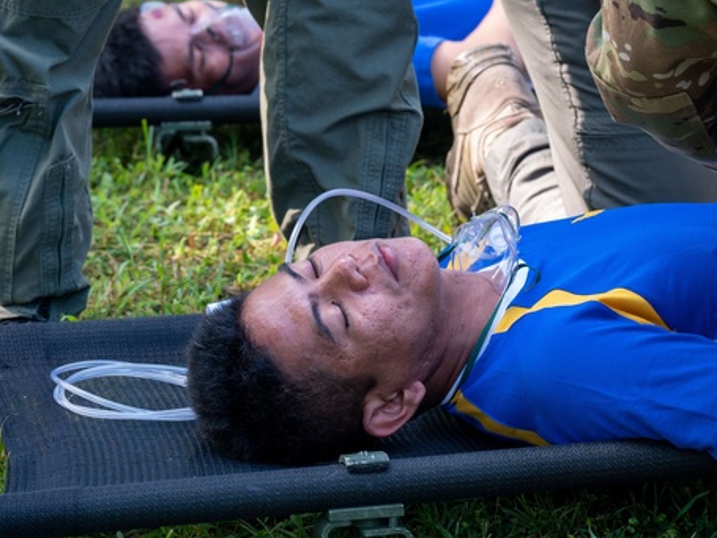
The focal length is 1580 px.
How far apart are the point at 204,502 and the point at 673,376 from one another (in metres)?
0.80

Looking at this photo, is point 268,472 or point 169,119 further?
point 169,119

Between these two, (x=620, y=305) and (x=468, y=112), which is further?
(x=468, y=112)

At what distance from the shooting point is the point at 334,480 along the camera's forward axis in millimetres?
2510

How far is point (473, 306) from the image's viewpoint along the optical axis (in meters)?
2.86

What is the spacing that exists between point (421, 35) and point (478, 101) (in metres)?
0.66

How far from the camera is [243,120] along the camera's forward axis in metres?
4.47

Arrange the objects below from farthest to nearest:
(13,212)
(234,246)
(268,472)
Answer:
(234,246)
(13,212)
(268,472)

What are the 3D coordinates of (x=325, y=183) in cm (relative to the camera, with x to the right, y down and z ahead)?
(-7, -18, 340)

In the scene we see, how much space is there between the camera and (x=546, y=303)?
2.83 m

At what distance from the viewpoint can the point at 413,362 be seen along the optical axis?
273 centimetres

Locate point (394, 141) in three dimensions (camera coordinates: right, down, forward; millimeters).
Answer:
(78, -275, 3409)

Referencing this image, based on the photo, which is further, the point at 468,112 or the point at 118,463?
the point at 468,112

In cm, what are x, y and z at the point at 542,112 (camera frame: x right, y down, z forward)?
(44, -37, 375)

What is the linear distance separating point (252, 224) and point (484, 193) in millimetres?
606

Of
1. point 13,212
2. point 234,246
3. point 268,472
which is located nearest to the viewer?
point 268,472

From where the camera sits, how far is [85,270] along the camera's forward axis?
3.83 m

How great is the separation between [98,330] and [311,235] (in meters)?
0.54

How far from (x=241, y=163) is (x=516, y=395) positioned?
201 cm

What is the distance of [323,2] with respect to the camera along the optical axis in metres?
3.20

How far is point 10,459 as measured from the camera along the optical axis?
2687 millimetres

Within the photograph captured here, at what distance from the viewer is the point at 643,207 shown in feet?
10.2

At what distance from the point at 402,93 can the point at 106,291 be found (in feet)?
2.79
